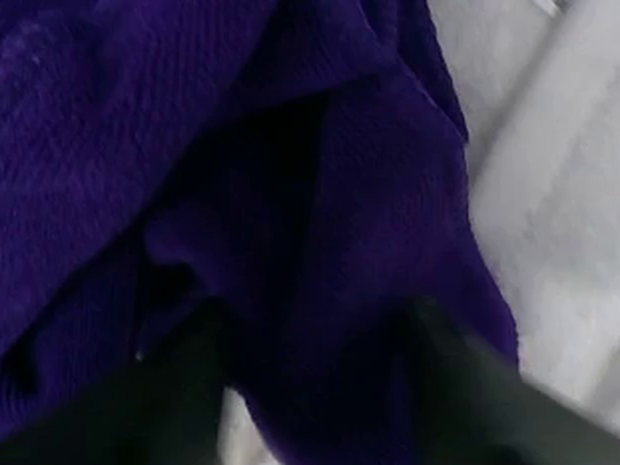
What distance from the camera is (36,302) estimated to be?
0.377 ft

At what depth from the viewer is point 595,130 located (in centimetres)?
15.3

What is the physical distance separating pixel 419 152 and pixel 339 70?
0.061 ft

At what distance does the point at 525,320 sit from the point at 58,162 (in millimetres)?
104

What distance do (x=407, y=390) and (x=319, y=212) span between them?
3.5cm

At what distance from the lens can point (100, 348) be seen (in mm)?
127

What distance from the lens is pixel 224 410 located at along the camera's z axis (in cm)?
13.2

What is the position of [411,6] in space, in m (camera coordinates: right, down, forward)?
(0.019, -0.041, 0.142)

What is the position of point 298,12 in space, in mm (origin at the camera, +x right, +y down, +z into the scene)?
(-2, -34, 121)

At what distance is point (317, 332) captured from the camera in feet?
0.418

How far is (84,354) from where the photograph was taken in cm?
12.7

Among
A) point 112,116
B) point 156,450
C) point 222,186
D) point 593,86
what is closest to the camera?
point 156,450

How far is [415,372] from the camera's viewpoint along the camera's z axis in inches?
5.04

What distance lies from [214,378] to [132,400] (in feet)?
0.093

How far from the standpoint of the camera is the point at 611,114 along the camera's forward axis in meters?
0.152

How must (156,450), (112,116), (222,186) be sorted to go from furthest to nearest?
1. (222,186)
2. (112,116)
3. (156,450)

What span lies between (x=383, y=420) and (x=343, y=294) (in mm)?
23

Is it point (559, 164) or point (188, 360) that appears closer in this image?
point (188, 360)

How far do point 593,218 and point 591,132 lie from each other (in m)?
0.017

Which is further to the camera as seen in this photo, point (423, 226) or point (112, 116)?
point (423, 226)

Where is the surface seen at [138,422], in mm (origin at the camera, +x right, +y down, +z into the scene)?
(-19, 21, 86)

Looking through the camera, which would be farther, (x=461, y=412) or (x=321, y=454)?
(x=321, y=454)

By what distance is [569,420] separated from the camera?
8.8 cm
